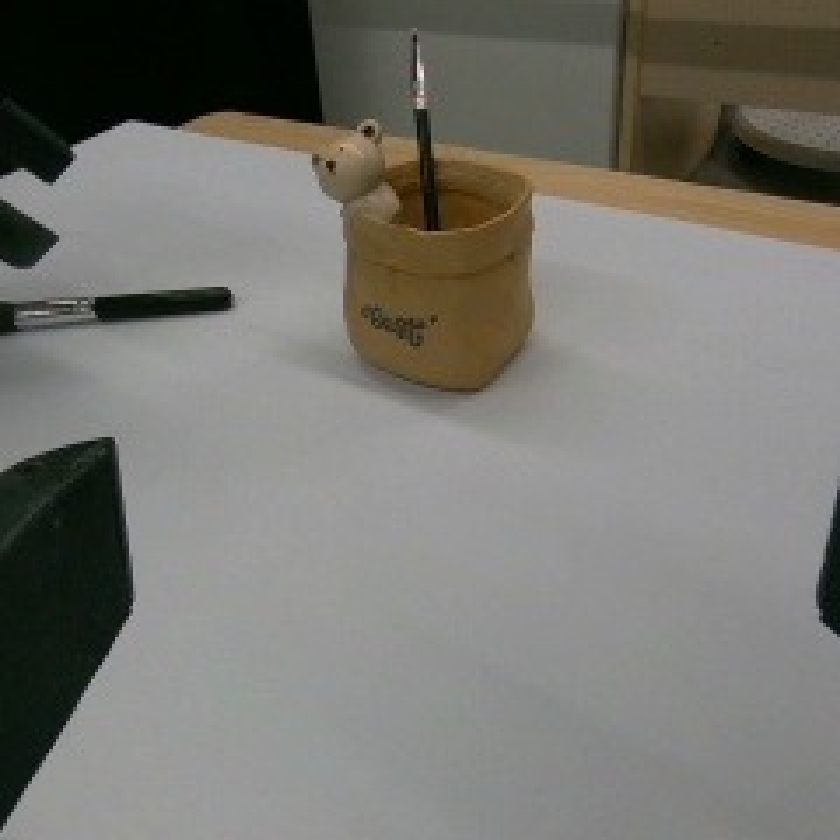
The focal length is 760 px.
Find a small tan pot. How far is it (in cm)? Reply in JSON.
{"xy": [442, 274], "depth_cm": 29.1}
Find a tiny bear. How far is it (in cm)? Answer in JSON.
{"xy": [351, 173], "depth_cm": 29.0}
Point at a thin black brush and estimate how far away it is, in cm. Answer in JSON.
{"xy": [421, 117], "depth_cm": 33.0}
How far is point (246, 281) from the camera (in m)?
0.428
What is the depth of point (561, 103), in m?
1.505
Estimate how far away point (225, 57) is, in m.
1.523
